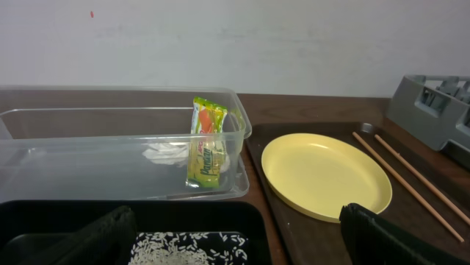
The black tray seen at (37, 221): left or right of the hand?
left
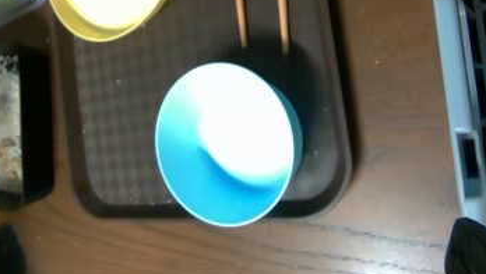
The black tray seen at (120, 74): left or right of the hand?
left
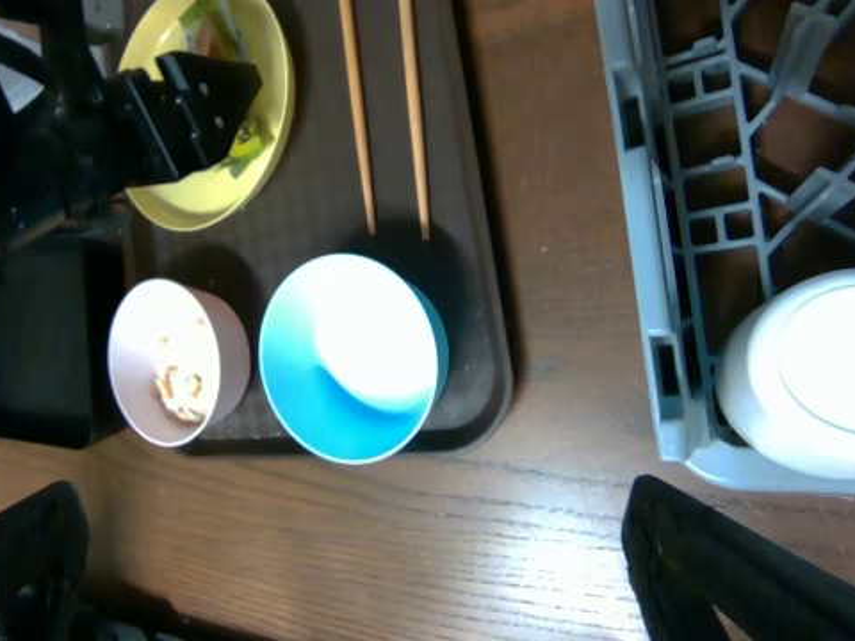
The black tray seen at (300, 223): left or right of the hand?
left
